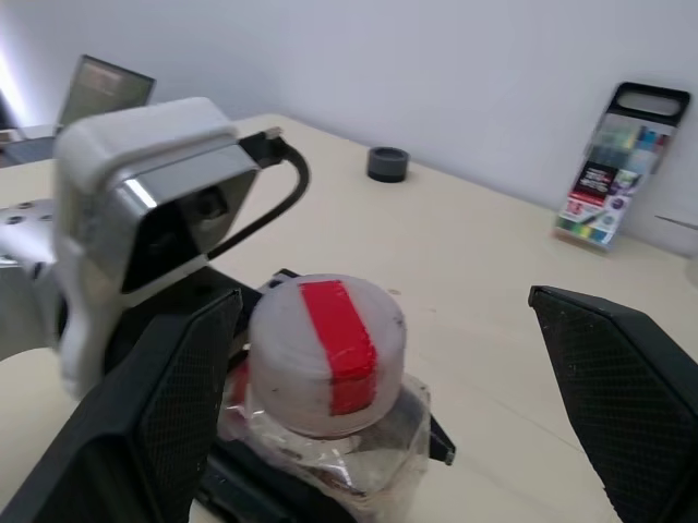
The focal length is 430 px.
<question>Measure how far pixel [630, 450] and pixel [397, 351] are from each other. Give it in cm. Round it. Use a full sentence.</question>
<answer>Taking depth into account, pixel [630, 450] and pixel [397, 351] are 5 cm apart.</answer>
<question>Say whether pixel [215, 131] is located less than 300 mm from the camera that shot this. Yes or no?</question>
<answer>yes</answer>
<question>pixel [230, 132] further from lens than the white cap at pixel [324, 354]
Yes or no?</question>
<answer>yes</answer>
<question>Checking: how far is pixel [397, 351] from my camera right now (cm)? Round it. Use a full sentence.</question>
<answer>Seen from the camera, pixel [397, 351] lies at a depth of 10 cm.</answer>
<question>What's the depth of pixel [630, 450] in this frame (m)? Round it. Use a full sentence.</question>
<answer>Looking through the camera, pixel [630, 450] is about 0.07 m away.</answer>
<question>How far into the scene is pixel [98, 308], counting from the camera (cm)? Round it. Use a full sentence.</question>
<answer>Measured from the camera, pixel [98, 308] is 13 cm away.</answer>
